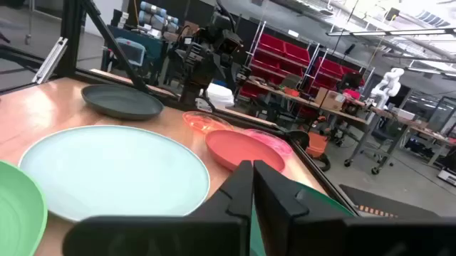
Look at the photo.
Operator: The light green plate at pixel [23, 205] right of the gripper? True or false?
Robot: false
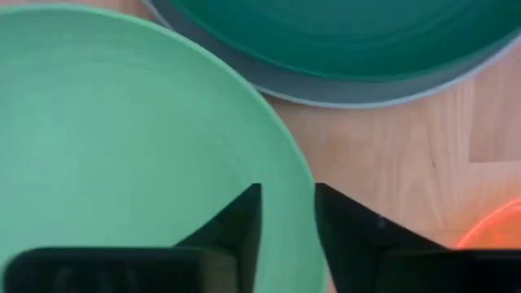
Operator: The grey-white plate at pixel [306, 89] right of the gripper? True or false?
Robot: true
